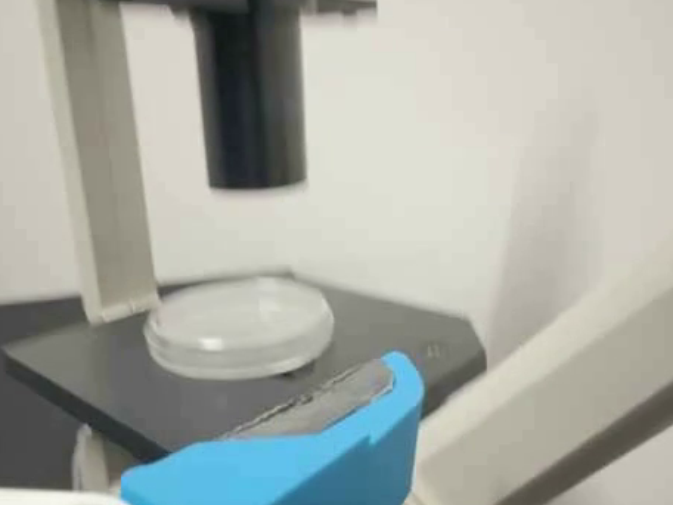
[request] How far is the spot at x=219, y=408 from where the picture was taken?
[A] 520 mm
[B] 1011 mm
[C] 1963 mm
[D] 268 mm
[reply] D
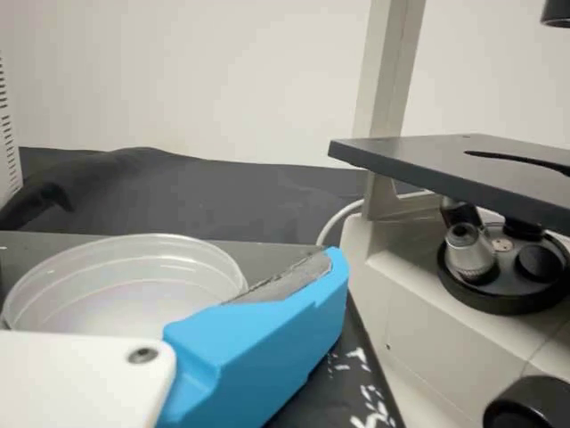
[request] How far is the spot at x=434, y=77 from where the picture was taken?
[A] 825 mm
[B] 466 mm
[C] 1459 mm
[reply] A
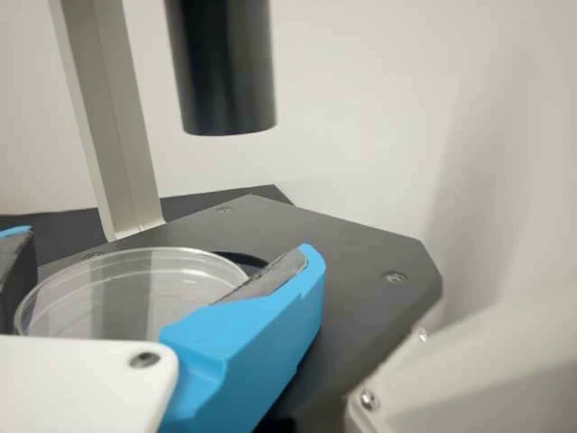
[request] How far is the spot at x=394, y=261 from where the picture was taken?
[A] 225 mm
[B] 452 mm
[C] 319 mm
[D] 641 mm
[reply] A
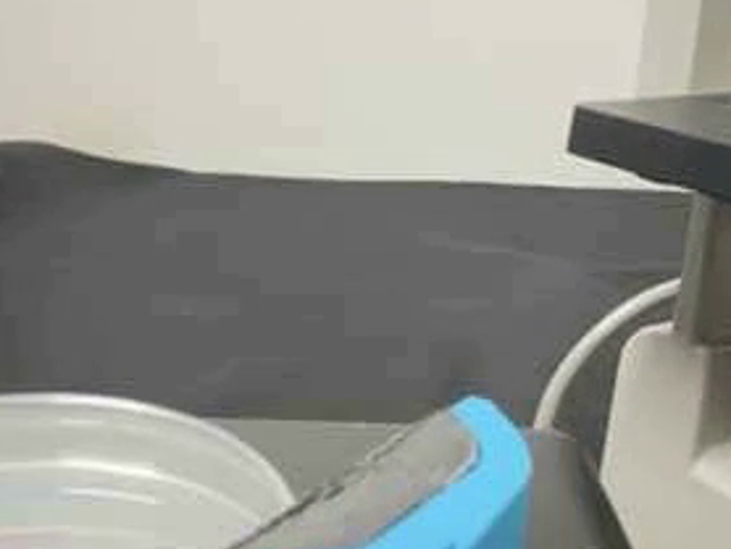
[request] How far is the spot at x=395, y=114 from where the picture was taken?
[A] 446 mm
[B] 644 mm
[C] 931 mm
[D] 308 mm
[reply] C
